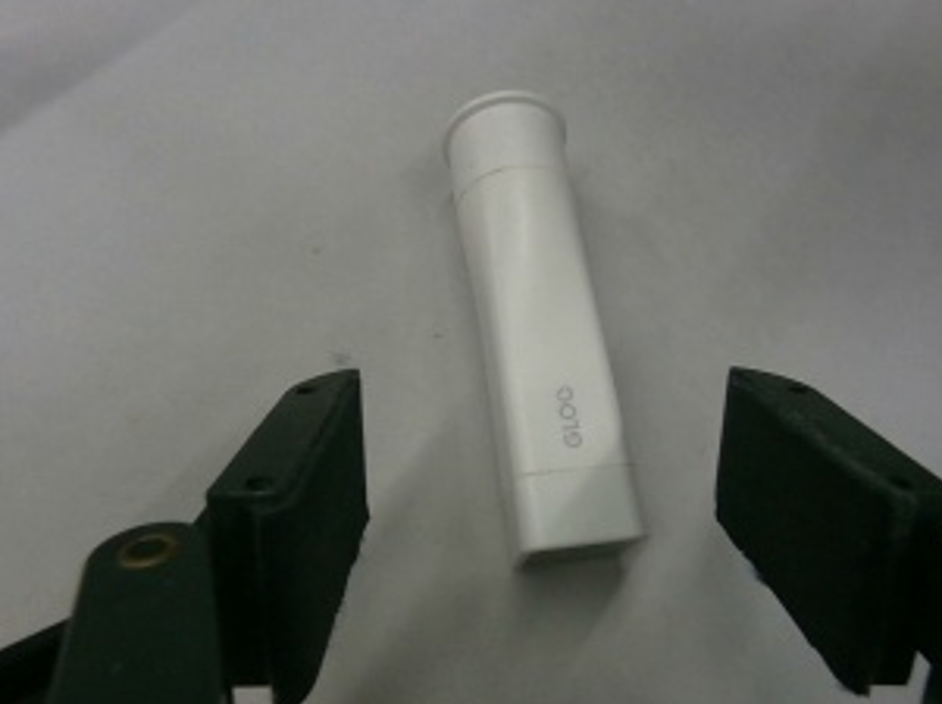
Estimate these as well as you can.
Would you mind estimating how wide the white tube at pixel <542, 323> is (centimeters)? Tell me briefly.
The width of the white tube at pixel <542, 323> is 2.0 cm.
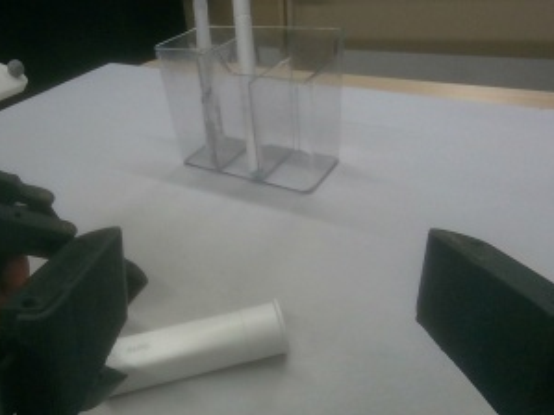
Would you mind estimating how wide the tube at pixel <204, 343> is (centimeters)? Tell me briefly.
The width of the tube at pixel <204, 343> is 2.4 cm.
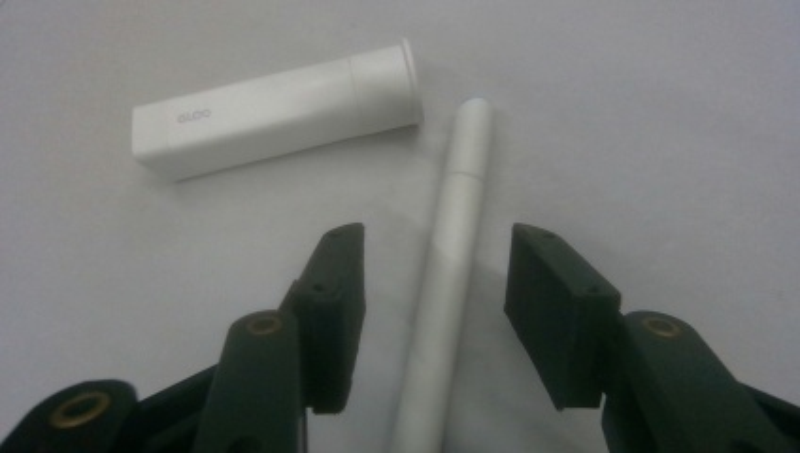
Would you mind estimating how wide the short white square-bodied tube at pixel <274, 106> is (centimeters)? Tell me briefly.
The width of the short white square-bodied tube at pixel <274, 106> is 2.4 cm.
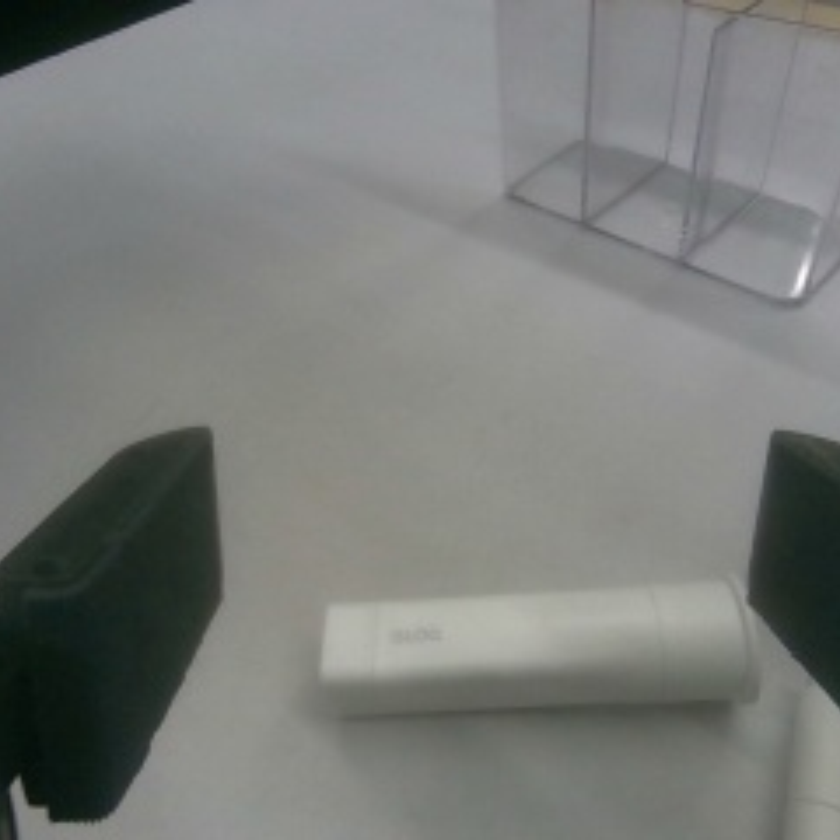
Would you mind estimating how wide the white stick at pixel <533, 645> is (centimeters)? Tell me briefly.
The width of the white stick at pixel <533, 645> is 2.3 cm.
